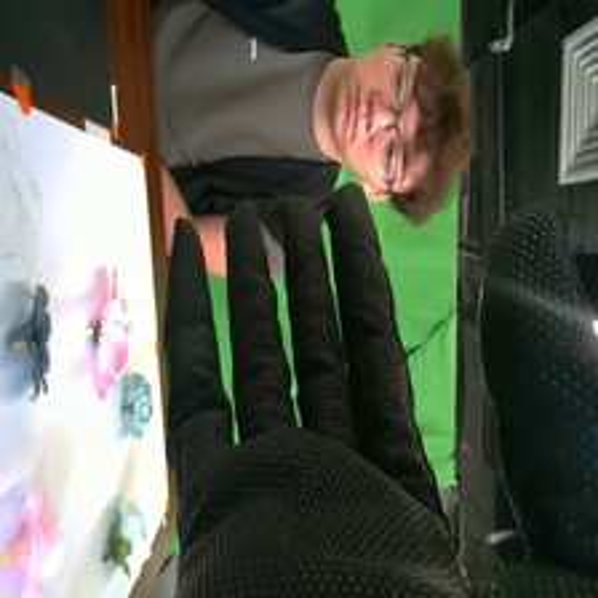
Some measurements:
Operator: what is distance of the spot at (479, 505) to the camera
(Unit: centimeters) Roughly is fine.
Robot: Roughly 292 centimeters.
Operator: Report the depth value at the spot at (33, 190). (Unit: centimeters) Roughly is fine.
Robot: Its depth is about 24 centimeters.
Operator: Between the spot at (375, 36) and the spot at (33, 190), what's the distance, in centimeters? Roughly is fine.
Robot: It comes to 134 centimeters.
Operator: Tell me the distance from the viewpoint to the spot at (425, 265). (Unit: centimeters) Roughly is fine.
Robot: Approximately 147 centimeters.
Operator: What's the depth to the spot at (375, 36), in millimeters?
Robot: Its depth is about 1314 millimeters.
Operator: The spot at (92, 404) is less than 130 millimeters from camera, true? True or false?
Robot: False.
